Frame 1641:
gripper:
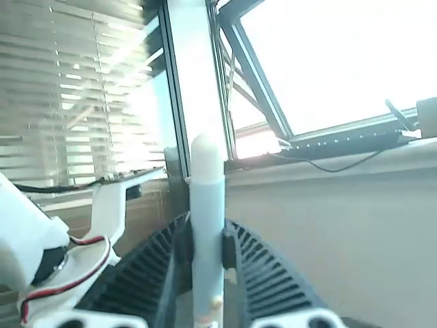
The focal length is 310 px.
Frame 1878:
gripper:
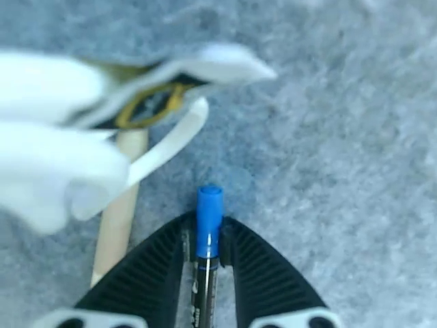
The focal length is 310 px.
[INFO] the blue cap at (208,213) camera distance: 11.0 cm.
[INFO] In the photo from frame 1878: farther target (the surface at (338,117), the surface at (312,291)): The surface at (338,117).
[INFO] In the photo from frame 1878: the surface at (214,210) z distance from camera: 11.0 cm.
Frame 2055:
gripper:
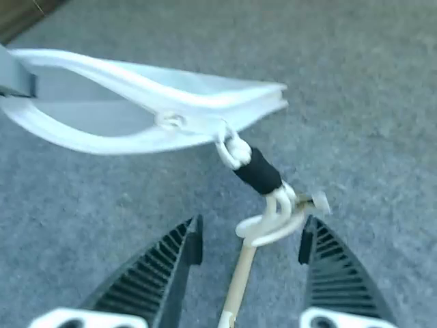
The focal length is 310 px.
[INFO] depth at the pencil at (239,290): 22.4 cm.
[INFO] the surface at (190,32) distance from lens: 42.7 cm.
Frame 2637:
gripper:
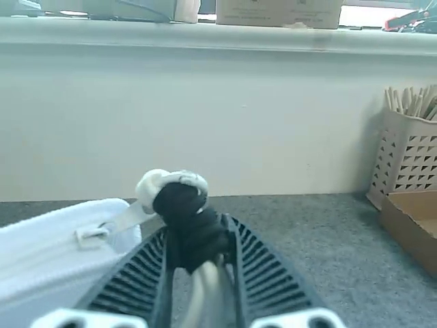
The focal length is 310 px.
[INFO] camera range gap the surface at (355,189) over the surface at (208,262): 45.4 cm.
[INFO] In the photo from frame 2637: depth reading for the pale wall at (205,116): 47.8 cm.
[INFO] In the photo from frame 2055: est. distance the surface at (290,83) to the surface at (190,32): 17.9 cm.
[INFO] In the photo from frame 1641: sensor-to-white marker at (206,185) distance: 12.1 cm.
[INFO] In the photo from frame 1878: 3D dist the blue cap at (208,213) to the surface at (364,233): 6.4 cm.
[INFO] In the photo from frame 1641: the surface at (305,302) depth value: 8.3 cm.
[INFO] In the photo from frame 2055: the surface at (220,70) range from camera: 36.9 cm.
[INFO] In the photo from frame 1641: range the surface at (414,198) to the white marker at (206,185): 41.1 cm.
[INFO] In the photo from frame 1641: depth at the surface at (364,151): 39.7 cm.
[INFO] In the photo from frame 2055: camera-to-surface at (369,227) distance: 23.2 cm.
